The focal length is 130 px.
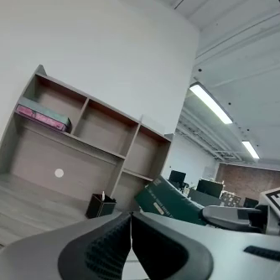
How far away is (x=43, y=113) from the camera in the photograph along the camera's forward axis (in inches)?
18.60

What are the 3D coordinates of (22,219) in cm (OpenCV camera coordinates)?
(-39.9, 26.2, 27.6)

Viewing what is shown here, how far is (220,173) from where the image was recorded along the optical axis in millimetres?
5155

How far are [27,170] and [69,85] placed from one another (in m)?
0.56

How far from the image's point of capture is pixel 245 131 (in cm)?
302.0

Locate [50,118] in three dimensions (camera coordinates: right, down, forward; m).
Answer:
(-0.395, -0.103, 0.488)

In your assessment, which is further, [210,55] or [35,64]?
[210,55]

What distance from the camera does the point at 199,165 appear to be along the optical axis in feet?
16.38

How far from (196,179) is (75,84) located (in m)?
5.40

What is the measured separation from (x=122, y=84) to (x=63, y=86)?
39.1cm

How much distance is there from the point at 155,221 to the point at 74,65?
91.5 centimetres

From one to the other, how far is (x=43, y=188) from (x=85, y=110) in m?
0.51

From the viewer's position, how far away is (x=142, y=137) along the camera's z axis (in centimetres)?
87.0

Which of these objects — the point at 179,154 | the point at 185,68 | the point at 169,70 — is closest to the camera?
the point at 169,70

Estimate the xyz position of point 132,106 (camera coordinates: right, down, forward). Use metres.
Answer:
(-0.053, -0.226, 0.851)

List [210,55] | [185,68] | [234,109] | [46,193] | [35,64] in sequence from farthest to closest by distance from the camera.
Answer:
[234,109]
[210,55]
[185,68]
[35,64]
[46,193]

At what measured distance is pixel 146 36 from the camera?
0.95 metres

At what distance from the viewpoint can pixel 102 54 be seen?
30.53 inches

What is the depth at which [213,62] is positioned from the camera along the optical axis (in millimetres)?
1771

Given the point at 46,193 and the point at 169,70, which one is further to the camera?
the point at 169,70

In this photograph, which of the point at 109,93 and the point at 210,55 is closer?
the point at 109,93

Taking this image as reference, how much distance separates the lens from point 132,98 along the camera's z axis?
85.4 cm

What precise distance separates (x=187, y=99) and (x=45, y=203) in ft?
10.35
